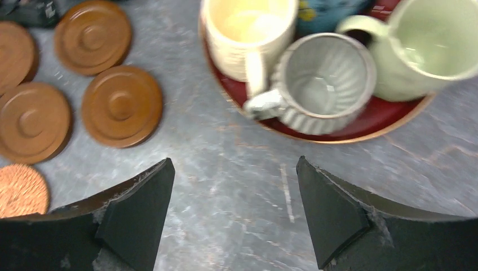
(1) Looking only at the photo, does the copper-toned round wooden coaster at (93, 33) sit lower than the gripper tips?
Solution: no
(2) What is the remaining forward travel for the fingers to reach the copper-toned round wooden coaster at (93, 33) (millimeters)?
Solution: 241 mm
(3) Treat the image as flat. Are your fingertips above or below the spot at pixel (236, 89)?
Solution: below
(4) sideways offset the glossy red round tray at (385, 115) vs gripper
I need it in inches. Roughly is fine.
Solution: right by 7 in
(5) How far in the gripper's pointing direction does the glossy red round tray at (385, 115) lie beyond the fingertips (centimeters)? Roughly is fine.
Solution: 12 cm
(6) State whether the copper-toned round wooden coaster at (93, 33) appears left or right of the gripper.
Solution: left
